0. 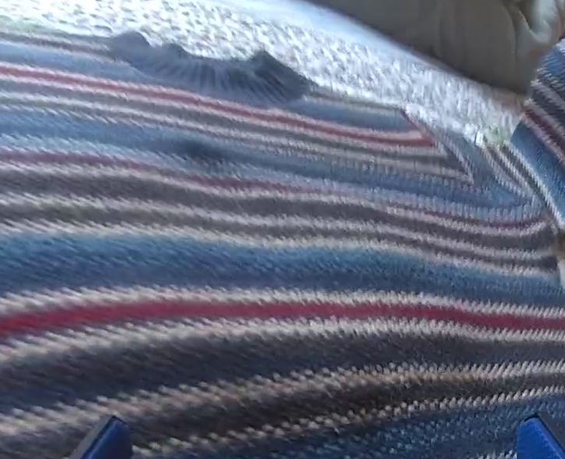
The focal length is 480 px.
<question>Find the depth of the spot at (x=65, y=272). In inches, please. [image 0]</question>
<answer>6</answer>
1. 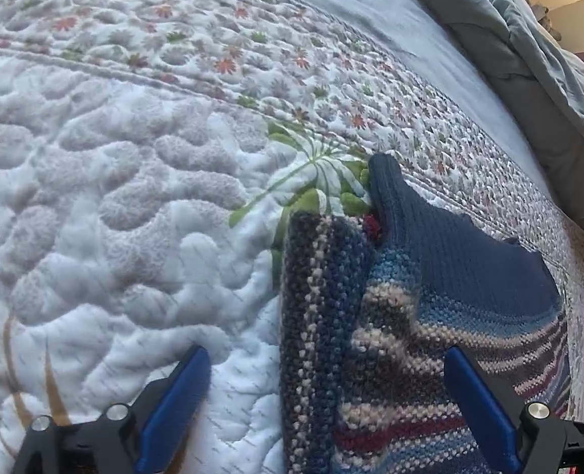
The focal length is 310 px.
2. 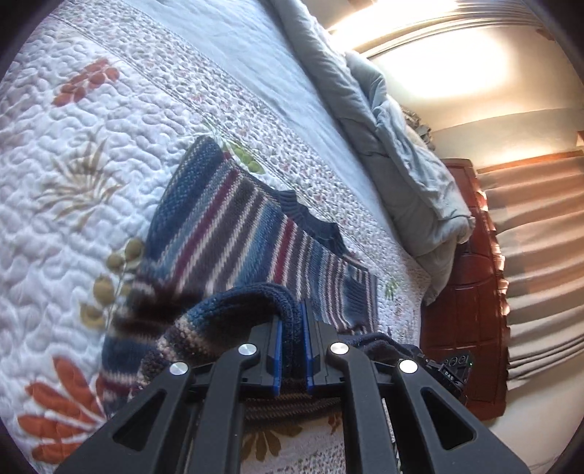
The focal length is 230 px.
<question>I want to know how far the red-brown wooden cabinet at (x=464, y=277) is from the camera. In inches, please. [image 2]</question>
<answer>37</answer>
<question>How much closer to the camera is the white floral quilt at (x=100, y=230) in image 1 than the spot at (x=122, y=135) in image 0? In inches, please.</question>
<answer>6</answer>
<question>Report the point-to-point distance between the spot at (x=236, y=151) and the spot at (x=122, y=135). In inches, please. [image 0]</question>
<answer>3</answer>
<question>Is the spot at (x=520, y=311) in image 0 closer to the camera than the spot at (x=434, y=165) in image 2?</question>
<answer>yes</answer>
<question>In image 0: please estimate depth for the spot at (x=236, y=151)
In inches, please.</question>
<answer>11</answer>
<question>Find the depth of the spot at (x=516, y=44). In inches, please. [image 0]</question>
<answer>29</answer>
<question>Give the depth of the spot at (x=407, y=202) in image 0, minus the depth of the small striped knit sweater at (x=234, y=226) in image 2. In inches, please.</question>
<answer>4</answer>
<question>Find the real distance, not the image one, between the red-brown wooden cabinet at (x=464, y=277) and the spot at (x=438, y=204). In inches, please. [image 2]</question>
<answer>22</answer>
